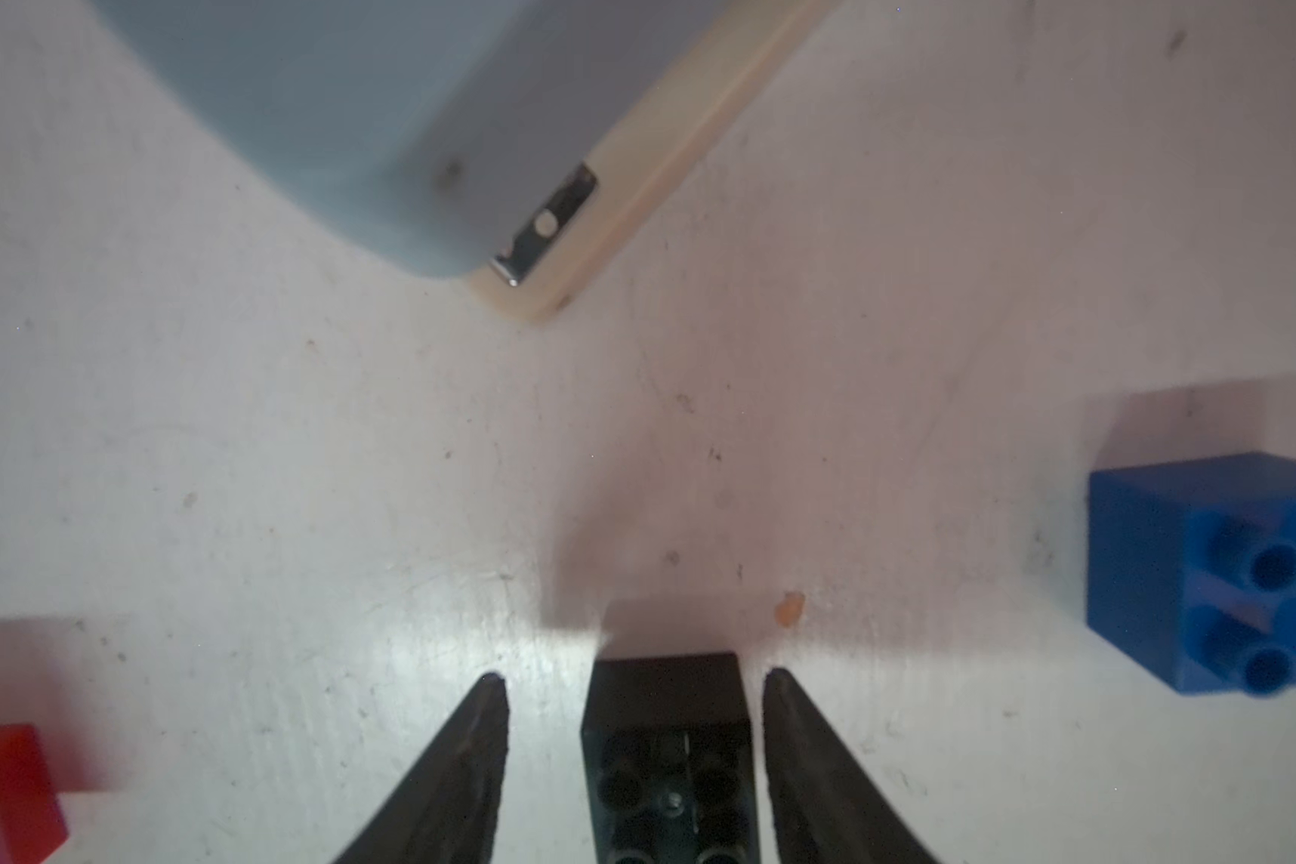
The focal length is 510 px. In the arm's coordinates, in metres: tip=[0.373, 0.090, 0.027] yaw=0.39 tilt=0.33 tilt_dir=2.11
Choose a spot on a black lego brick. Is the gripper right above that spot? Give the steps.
Black lego brick: at (668, 735)
Going straight down, the gripper lands at: (645, 666)
Gap right in the picture: about 0.005 m
Gap up in the picture: about -0.006 m
Picture right, in the arm's axes = (cos(yaw), sin(yaw)) = (cos(0.39), sin(0.39)) = (0.925, 0.380)
Picture up, in the arm's axes = (-sin(yaw), cos(yaw)) = (-0.380, 0.925)
Move = gap right * picture right + gap up * picture up = 0.005 * (0.925, 0.380) + (-0.006) * (-0.380, 0.925) = (0.007, -0.004) m
Target = tip + move = (0.373, 0.090) + (0.007, -0.004) = (0.380, 0.086) m
Distance to move = sqrt(0.007^2 + (-0.004)^2) = 0.008 m
Lined up (within 0.02 m)? 0.008 < 0.02, so yes
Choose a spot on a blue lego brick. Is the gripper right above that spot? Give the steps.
Blue lego brick: at (1232, 578)
Going straight down, the gripper lands at: (645, 666)
Gap right in the picture: about 0.099 m
Gap up in the picture: about 0.026 m
Picture right, in the arm's axes = (cos(yaw), sin(yaw)) = (cos(0.39), sin(0.39)) = (0.925, 0.380)
Picture up, in the arm's axes = (-sin(yaw), cos(yaw)) = (-0.380, 0.925)
Move = gap right * picture right + gap up * picture up = 0.099 * (0.925, 0.380) + 0.026 * (-0.380, 0.925) = (0.082, 0.062) m
Target = tip + move = (0.373, 0.090) + (0.082, 0.062) = (0.455, 0.152) m
Distance to move = sqrt(0.082^2 + 0.062^2) = 0.103 m
Lined up (within 0.02 m)? 0.103 >= 0.02, so no
